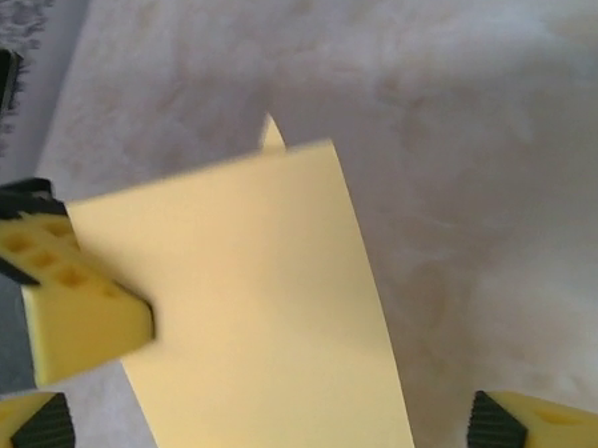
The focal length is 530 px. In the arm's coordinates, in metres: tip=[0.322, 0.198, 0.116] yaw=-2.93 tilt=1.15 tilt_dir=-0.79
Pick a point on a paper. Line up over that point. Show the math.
Paper: pixel (267, 388)
Where the gripper would land: (542, 430)
Error right in the image ~ -0.053 m
Error up in the image ~ 0.012 m
Image right, in the arm's axes = (cos(yaw), sin(yaw)) = (cos(-2.93), sin(-2.93)) = (-0.978, -0.210)
Image up, in the arm's axes = (-sin(yaw), cos(yaw)) = (0.210, -0.978)
Move = error right * image right + error up * image up = -0.053 * (-0.978, -0.210) + 0.012 * (0.210, -0.978) = (0.054, -0.001) m
Goal = tip + move = (0.322, 0.198) + (0.054, -0.001) = (0.376, 0.197) m
Length of the move = sqrt(0.054**2 + (-0.001)**2) = 0.054 m
Already lined up (within 0.02 m)? 0.054 >= 0.02, so no
